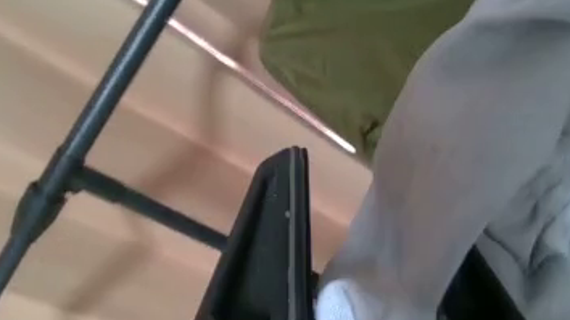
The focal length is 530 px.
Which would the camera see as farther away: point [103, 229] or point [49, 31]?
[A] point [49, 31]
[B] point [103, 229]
B
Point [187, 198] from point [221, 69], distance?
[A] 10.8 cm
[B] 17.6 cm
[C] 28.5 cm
B
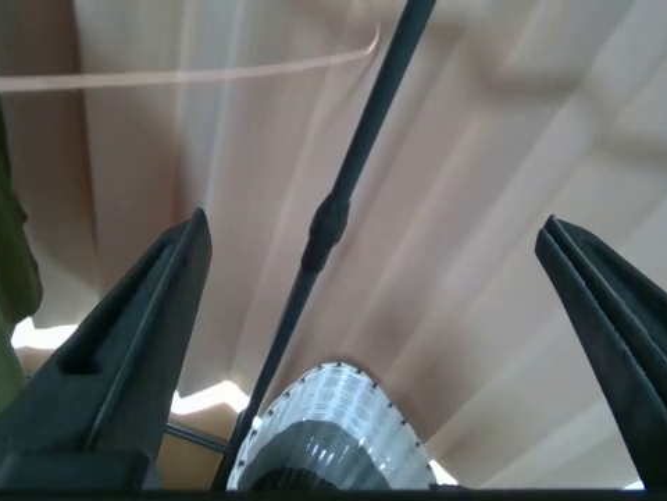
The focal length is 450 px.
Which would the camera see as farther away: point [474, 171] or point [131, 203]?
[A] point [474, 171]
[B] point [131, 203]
B
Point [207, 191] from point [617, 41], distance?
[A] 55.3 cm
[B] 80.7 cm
A
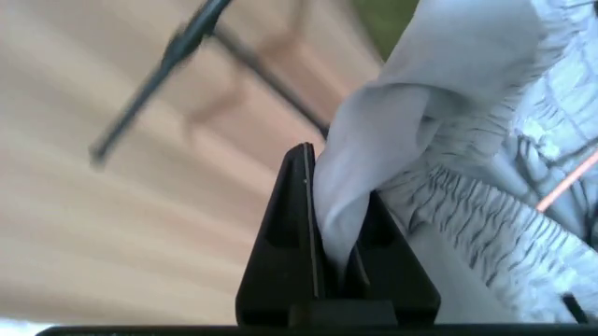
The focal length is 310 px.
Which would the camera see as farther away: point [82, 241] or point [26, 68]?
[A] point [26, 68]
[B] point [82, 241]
B
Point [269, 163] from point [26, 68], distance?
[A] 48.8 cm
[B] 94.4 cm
A
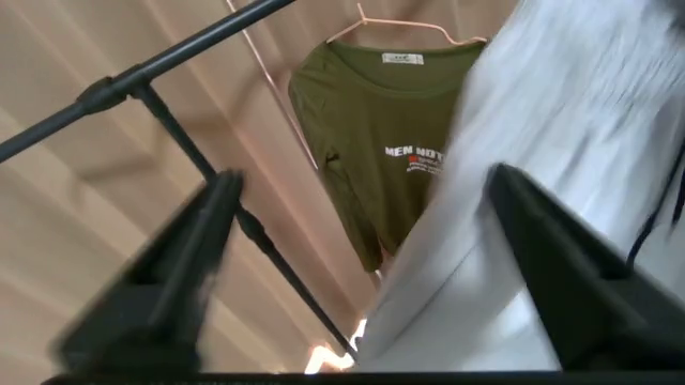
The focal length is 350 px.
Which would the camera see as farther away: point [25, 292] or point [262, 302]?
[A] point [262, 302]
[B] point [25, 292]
A
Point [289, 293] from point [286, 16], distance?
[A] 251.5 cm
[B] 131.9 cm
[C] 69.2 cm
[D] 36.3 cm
C
